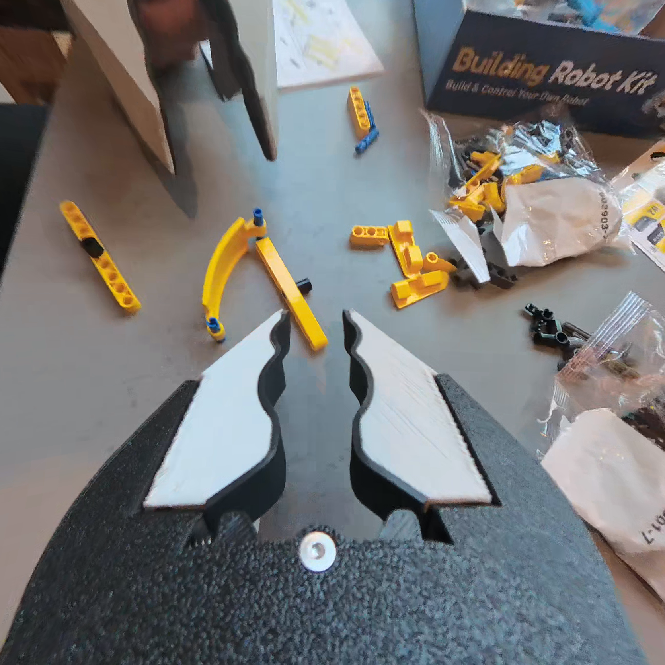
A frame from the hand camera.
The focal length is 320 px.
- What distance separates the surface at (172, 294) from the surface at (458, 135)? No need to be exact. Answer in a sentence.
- The surface at (172, 294) and the surface at (458, 135) sit about 0.23 meters from each other.
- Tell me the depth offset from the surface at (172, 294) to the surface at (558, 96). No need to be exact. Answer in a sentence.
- Depth-wise, the surface at (558, 96) exceeds the surface at (172, 294) by 0.07 meters.
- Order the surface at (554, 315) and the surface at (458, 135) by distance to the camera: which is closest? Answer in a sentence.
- Comparing how far the surface at (554, 315) and the surface at (458, 135) are from the camera, the nearer is the surface at (554, 315).
